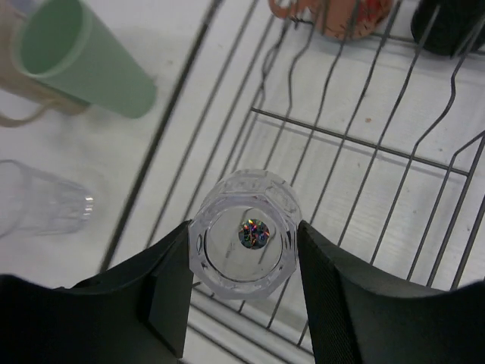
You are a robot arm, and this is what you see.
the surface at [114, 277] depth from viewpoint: 8 cm
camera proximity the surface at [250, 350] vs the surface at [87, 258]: The surface at [250, 350]
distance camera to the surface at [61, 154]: 41 cm
